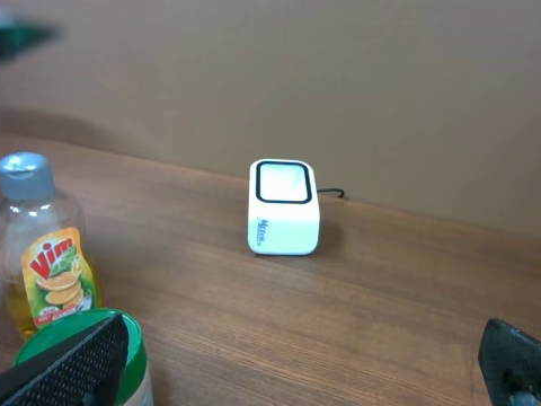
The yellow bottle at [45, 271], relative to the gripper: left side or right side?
left
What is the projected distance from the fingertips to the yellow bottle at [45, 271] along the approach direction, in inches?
around 6.0 inches
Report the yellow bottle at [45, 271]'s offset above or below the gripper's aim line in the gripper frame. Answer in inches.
down 3.5 inches
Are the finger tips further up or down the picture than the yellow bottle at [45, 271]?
down
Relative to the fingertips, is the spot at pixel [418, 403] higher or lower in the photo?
lower
